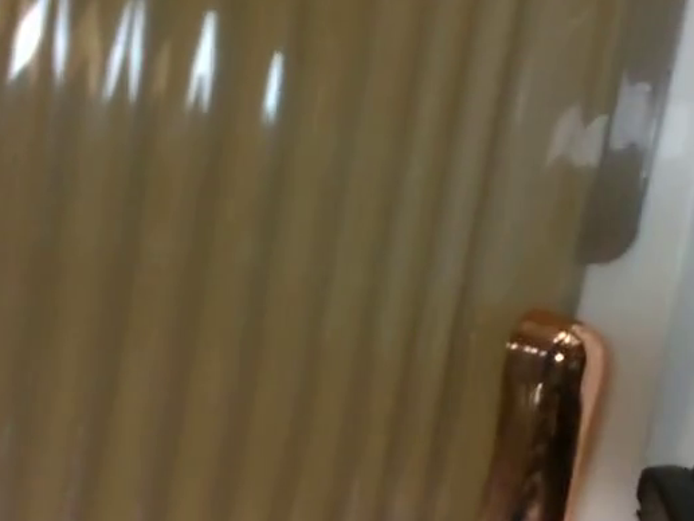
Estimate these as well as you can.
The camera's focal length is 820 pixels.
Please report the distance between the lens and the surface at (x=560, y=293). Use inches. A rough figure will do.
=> 5in
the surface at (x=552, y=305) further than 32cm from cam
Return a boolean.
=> false
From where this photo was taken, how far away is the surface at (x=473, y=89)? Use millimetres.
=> 126mm
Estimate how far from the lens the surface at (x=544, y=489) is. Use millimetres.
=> 126mm
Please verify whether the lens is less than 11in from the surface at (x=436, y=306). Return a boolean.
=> true
